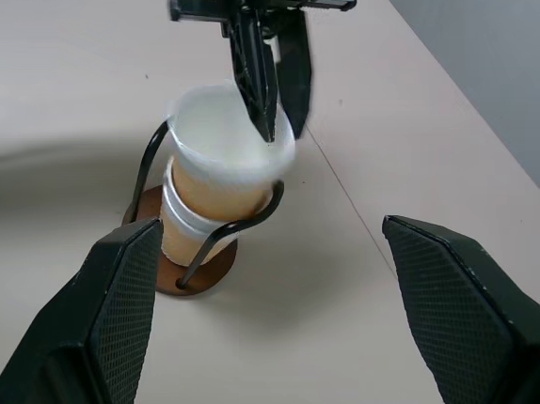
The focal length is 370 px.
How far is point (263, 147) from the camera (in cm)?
20.1
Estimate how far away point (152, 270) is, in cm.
9.4
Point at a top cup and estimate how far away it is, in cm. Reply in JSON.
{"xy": [225, 170], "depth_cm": 19.0}
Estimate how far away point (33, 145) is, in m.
0.332
